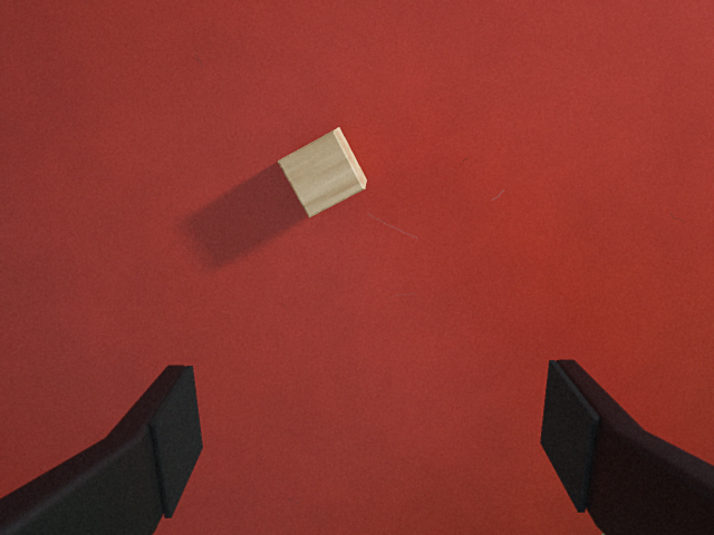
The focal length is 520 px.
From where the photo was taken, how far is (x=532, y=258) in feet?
1.01

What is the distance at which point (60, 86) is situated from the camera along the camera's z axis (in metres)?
0.29

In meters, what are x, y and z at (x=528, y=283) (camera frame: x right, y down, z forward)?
(0.104, 0.010, 0.314)

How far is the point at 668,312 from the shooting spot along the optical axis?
316 millimetres

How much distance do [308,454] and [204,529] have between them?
0.11 m

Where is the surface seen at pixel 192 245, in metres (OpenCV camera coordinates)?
(-0.101, -0.013, 0.318)

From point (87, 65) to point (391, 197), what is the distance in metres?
0.18

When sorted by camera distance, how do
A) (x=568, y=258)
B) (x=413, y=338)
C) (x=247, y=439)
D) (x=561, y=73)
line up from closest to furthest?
(x=561, y=73)
(x=568, y=258)
(x=413, y=338)
(x=247, y=439)

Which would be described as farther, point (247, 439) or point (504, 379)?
point (247, 439)

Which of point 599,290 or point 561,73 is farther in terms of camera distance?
point 599,290

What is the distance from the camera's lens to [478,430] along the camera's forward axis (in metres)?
0.35

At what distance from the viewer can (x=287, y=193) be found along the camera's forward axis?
1.000 feet

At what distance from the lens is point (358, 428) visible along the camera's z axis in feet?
1.15

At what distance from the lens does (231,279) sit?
1.060ft

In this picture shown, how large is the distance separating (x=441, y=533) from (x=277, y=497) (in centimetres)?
12.1

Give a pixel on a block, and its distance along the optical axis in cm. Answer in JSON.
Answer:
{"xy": [324, 173], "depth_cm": 26.7}

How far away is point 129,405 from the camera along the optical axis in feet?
1.17

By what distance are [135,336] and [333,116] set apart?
0.19 meters
